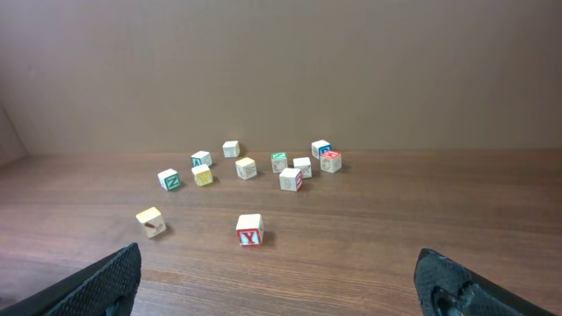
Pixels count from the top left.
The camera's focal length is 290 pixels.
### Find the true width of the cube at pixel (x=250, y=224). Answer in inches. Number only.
1.4

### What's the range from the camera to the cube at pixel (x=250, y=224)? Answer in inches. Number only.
15.0

